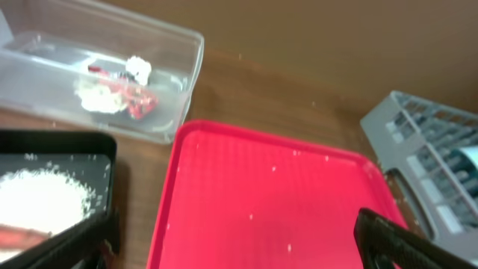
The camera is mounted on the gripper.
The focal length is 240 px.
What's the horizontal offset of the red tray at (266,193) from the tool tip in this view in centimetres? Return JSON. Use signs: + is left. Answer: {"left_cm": -4}
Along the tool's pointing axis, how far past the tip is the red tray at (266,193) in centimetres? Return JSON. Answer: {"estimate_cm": 24}
